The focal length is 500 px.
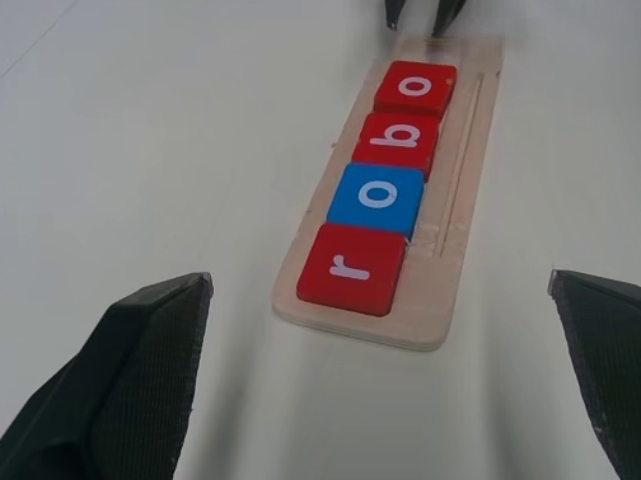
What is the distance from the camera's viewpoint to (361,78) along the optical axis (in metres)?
0.23

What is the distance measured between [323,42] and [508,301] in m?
0.17

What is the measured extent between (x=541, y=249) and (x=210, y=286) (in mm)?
112

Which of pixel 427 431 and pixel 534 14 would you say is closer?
pixel 427 431

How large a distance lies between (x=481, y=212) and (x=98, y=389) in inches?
5.78

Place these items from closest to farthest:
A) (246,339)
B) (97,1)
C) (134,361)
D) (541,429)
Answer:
1. (134,361)
2. (541,429)
3. (246,339)
4. (97,1)

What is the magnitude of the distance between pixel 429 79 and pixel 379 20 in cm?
6.8

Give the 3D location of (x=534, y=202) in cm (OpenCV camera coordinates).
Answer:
(7.8, -1.4, 17.9)

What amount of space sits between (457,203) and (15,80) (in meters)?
0.25

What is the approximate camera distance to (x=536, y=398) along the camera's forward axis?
0.450ft

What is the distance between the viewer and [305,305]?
0.528 feet

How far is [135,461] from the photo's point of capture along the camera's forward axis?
0.07 m

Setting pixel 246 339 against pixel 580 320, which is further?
pixel 246 339

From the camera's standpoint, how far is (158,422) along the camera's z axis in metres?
0.08

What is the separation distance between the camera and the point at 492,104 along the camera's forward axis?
0.21 meters

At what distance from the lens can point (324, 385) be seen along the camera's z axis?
0.489 ft

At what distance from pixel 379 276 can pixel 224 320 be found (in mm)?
54

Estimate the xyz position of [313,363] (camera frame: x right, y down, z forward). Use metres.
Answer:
(-0.002, 0.038, 0.154)

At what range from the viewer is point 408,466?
13.2cm

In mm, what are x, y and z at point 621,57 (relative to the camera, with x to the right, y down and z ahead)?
(136, -83, 220)

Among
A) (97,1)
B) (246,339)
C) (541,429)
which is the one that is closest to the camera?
(541,429)

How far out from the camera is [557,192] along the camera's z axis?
0.593ft

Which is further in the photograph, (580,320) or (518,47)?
(518,47)
